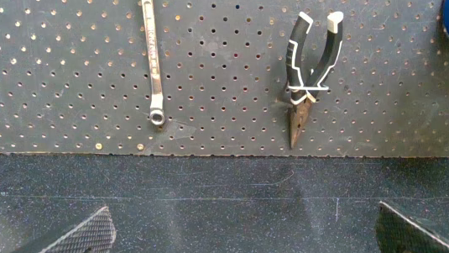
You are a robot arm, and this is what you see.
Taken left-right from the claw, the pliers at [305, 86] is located 6.0 centimeters to the right.
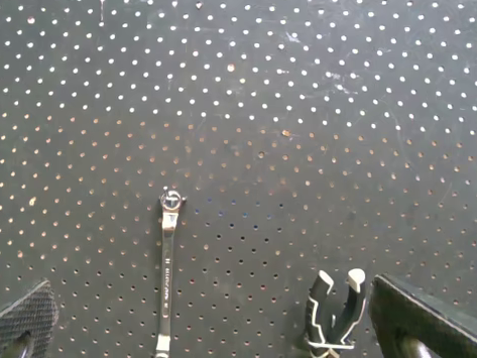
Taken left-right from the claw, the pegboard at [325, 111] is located 11.1 centimeters to the right.
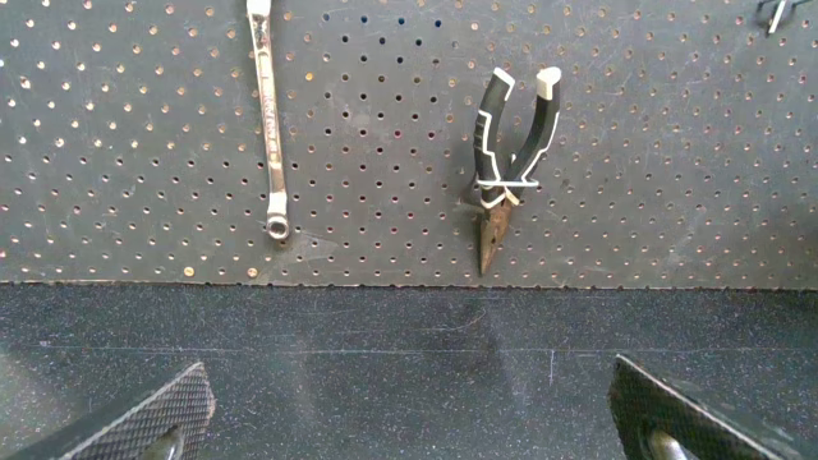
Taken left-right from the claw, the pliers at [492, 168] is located 5.0 centimeters to the right.
